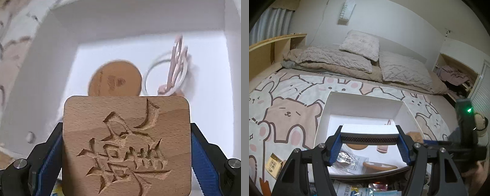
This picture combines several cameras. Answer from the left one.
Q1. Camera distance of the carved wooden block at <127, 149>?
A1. About 10.0 centimeters.

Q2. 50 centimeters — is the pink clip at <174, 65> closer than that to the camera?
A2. yes

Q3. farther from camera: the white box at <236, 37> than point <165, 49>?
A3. no

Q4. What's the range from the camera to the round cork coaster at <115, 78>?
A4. 31.2 centimeters.

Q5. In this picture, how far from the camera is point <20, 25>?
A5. The depth is 57.4 centimeters.

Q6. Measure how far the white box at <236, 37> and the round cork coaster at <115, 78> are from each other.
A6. They're about 19.8 centimeters apart.

